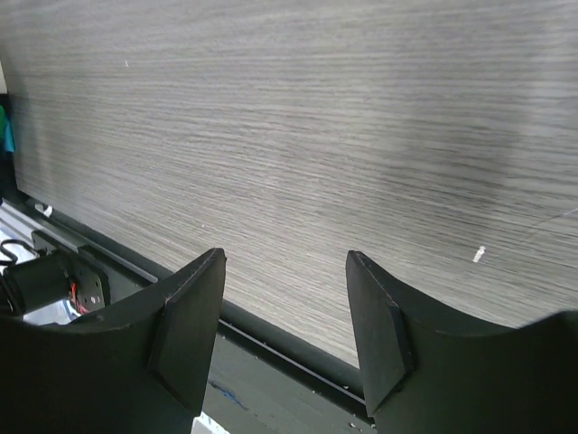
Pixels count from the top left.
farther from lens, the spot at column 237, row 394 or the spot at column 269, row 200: spot at column 237, row 394
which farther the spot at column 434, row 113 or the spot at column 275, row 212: spot at column 275, row 212
